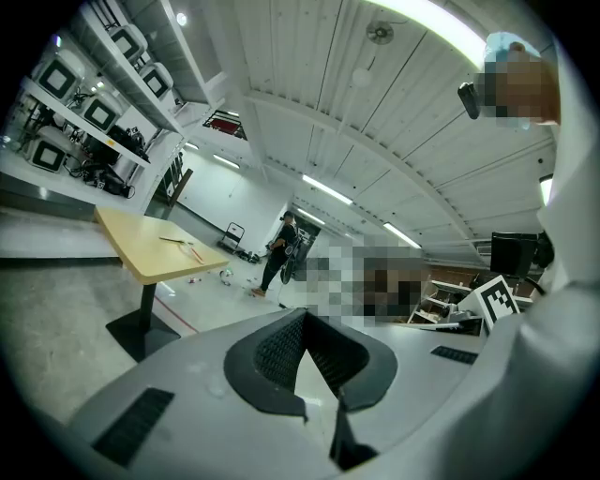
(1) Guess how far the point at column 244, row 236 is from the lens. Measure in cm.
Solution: 454.0 cm
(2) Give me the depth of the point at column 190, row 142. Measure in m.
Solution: 4.008 m
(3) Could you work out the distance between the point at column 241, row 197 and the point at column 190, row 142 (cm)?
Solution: 324.5 cm
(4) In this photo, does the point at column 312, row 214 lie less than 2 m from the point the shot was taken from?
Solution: no
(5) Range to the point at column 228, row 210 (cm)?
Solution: 446.2 cm
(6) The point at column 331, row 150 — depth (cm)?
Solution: 211.2 cm
